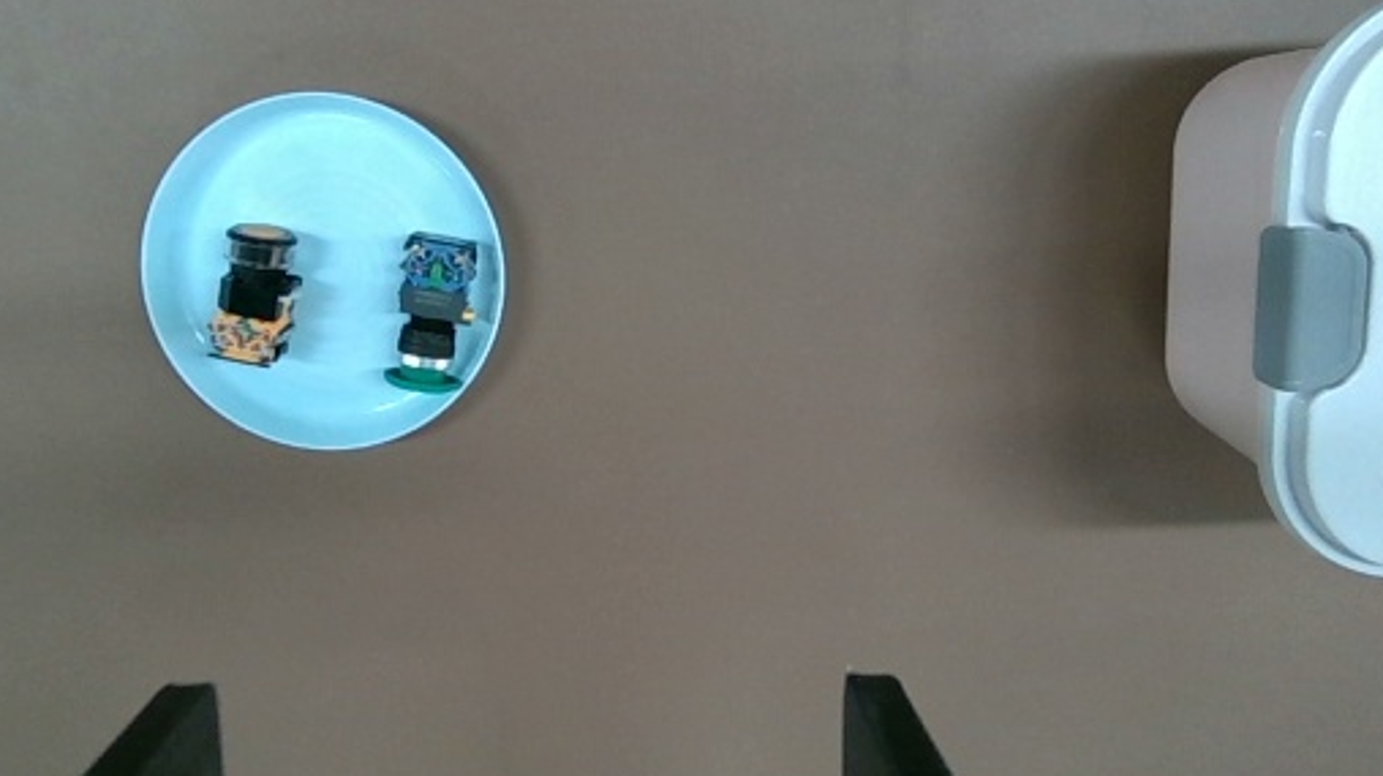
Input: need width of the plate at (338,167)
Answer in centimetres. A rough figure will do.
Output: 18 cm
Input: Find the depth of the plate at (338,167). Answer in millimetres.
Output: 540 mm
